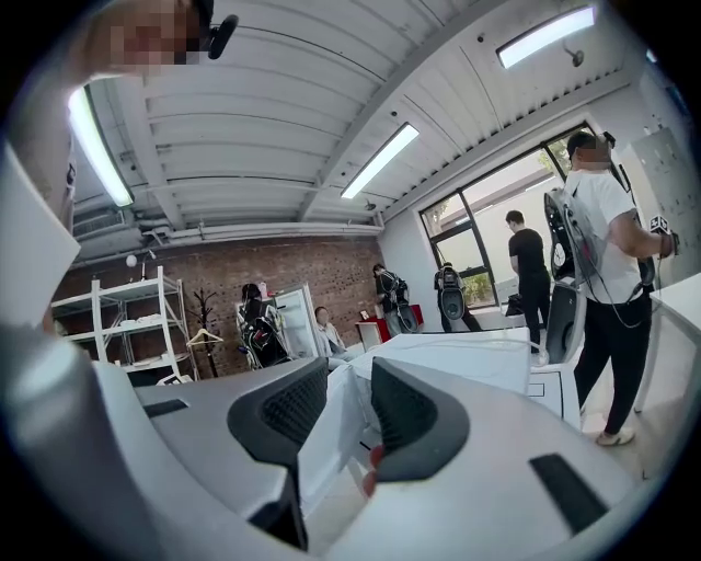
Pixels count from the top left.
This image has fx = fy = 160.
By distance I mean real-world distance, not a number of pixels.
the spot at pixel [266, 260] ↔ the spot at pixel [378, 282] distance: 189 cm
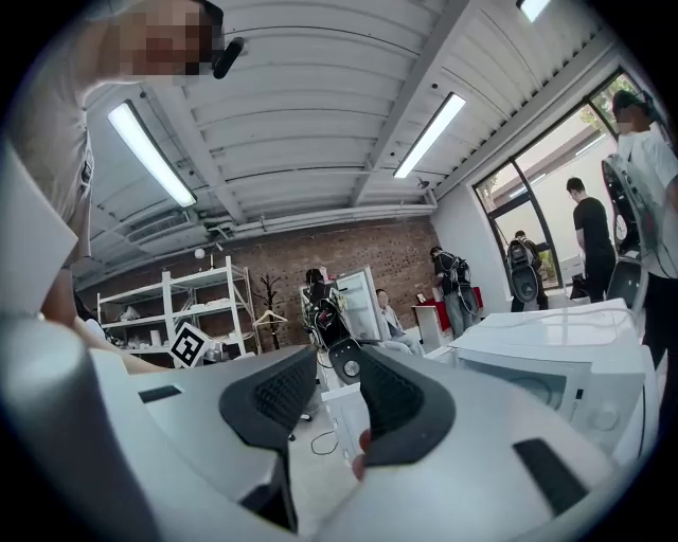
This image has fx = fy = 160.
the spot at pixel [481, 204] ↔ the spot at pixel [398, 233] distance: 177 cm
